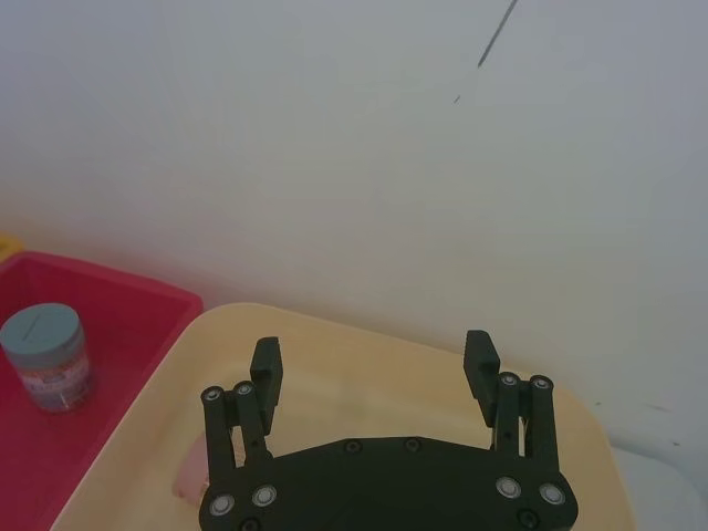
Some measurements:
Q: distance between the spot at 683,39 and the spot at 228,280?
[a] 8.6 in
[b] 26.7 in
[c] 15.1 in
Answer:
c
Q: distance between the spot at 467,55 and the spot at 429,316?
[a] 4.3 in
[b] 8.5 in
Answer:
b
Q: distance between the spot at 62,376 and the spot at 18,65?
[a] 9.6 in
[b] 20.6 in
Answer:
a
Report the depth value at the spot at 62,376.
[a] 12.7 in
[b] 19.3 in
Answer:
a
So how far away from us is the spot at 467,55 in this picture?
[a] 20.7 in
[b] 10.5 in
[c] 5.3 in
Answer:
b
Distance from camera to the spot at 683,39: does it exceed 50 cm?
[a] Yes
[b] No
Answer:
b
